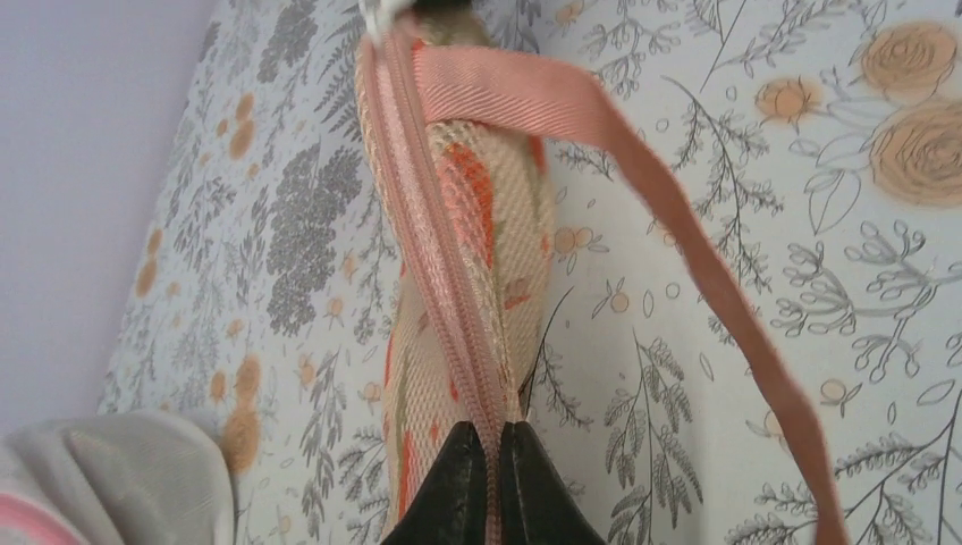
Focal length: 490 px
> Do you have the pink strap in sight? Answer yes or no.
Yes
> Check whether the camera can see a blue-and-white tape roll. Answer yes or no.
No
